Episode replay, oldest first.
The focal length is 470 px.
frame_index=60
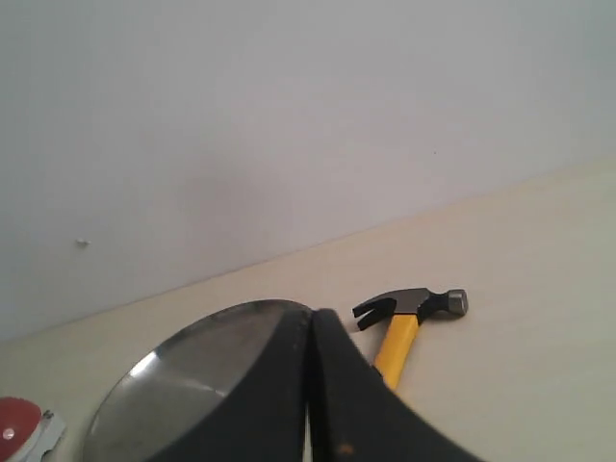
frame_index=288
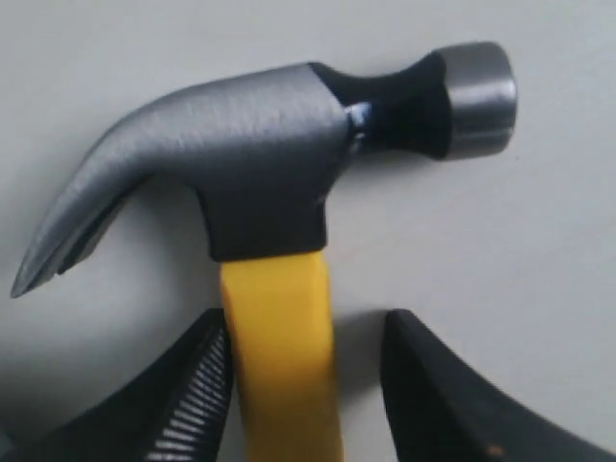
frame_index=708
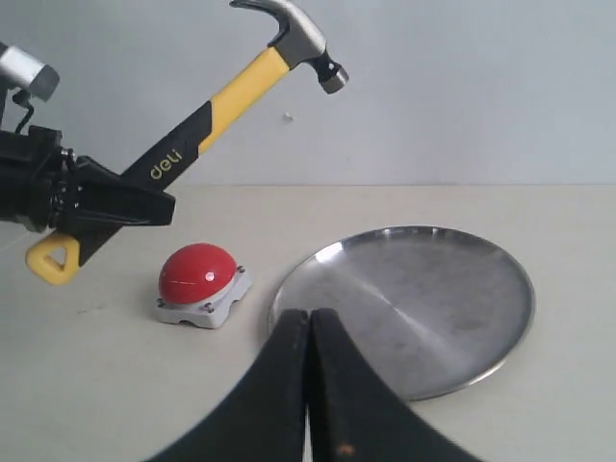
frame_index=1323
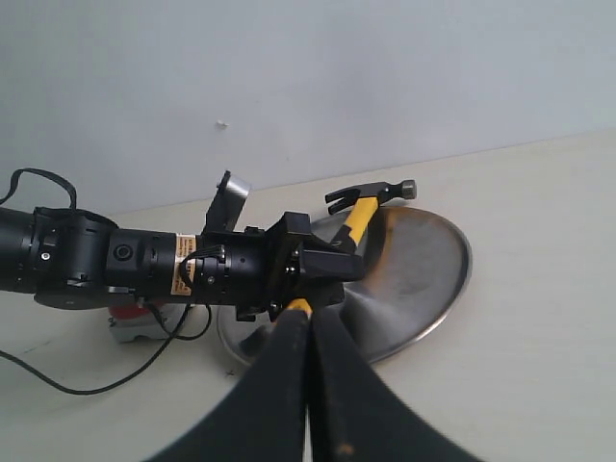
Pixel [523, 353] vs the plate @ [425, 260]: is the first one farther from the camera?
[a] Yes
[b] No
b
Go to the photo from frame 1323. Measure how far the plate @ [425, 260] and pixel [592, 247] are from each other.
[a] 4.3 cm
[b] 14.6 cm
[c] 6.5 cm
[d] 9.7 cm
b
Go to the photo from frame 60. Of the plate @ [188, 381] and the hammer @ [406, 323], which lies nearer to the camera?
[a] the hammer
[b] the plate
a
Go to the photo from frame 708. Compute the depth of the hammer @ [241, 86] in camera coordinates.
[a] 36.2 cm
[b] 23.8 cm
a
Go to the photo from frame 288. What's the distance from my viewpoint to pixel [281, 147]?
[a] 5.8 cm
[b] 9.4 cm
b
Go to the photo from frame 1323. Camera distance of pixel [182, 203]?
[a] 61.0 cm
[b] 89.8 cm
b
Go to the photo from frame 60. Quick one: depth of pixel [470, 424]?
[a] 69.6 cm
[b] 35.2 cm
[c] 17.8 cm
b
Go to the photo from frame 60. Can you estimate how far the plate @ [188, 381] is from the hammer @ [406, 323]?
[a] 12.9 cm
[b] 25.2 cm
b
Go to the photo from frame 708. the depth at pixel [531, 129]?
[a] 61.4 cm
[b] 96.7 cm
a
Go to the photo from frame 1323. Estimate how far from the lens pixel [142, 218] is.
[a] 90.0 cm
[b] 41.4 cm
a
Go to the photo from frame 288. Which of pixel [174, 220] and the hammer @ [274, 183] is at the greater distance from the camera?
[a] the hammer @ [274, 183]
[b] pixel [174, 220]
b
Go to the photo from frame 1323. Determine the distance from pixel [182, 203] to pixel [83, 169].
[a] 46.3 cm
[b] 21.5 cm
b
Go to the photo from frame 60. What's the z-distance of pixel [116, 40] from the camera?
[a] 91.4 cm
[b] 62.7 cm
b
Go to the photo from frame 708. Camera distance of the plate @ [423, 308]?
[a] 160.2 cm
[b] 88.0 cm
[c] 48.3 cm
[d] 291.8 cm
c
